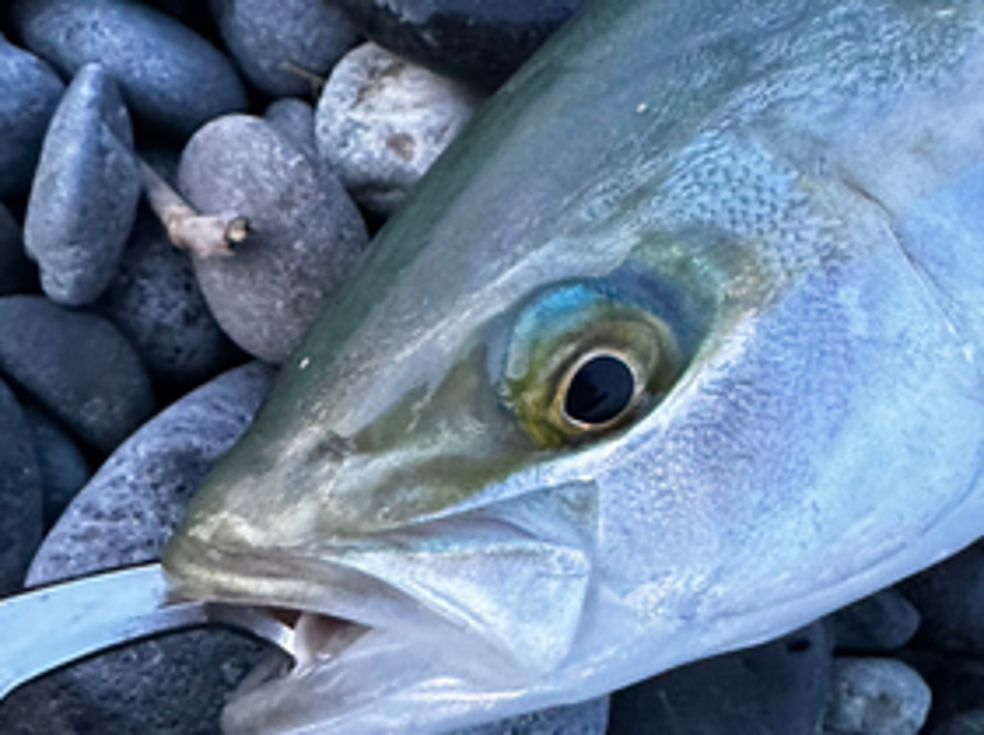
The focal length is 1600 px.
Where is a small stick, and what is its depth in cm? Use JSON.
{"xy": [190, 222], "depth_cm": 29.5}
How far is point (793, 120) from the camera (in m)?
0.216
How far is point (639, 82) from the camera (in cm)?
22.5
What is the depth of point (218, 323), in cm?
31.1
